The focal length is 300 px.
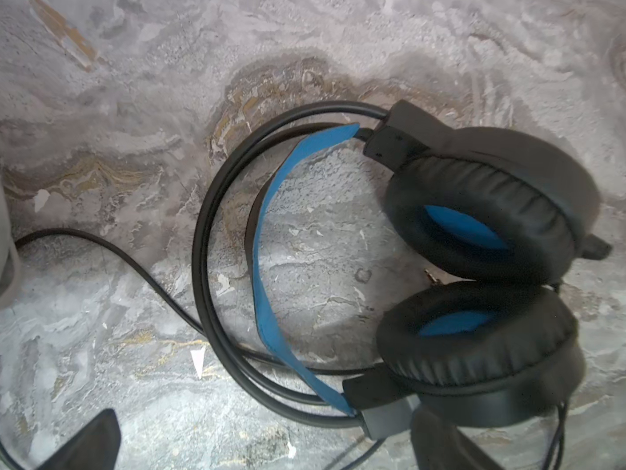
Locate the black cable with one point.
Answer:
(123, 254)

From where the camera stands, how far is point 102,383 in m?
0.162

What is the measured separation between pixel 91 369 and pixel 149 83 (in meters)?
0.169

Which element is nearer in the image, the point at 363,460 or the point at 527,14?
the point at 363,460

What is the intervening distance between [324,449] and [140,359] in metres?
0.147

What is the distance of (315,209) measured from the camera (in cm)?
22.1

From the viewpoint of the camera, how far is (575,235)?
0.170 m

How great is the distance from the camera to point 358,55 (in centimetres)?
23.8

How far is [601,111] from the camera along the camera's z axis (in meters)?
0.339

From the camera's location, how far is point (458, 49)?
274mm

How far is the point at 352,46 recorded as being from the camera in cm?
23.6

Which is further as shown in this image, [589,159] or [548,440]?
[589,159]

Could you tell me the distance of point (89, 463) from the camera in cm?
6.6

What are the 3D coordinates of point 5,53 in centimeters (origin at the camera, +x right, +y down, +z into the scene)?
(-17.4, -9.7, 14.8)

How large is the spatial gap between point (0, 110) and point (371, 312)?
0.878 ft

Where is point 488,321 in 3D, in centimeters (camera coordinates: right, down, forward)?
(8.9, 4.2, 17.1)

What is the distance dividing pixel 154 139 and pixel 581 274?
39.0 cm

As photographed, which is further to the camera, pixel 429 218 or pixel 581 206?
pixel 429 218
